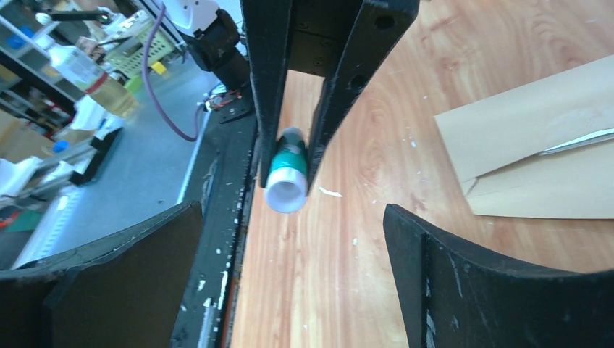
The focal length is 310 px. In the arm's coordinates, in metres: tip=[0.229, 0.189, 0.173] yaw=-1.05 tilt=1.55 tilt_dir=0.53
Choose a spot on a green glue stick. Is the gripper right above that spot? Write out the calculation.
Green glue stick: pixel (287, 181)
Where the gripper would land: (291, 209)
Error right in the picture ≈ 0.004 m
Error up in the picture ≈ 0.008 m
Picture right, in the arm's axes = (cos(yaw), sin(yaw)) = (cos(-1.05), sin(-1.05)) = (0.498, -0.867)
Picture up, in the arm's axes = (-sin(yaw), cos(yaw)) = (0.867, 0.498)
Move = error right · picture right + error up · picture up = 0.004 · (0.498, -0.867) + 0.008 · (0.867, 0.498) = (0.009, 0.001) m
Goal = tip + move = (0.229, 0.189) + (0.009, 0.001) = (0.238, 0.190) m
Length of the move = √(0.009² + 0.001²) = 0.009 m
Lined up (within 0.02 m)? 0.009 < 0.02, so yes
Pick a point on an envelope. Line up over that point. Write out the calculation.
Envelope: pixel (497, 132)
Where the gripper would land: (291, 209)
Error right in the picture ≈ 0.137 m
Error up in the picture ≈ 0.137 m
Picture right, in the arm's axes = (cos(yaw), sin(yaw)) = (cos(-1.05), sin(-1.05)) = (0.498, -0.867)
Picture up, in the arm's axes = (-sin(yaw), cos(yaw)) = (0.867, 0.498)
Move = error right · picture right + error up · picture up = 0.137 · (0.498, -0.867) + 0.137 · (0.867, 0.498) = (0.187, -0.051) m
Goal = tip + move = (0.229, 0.189) + (0.187, -0.051) = (0.416, 0.138) m
Length of the move = √(0.187² + (-0.051)²) = 0.194 m
Lined up before moving (within 0.02 m)? 0.194 ≥ 0.02, so no
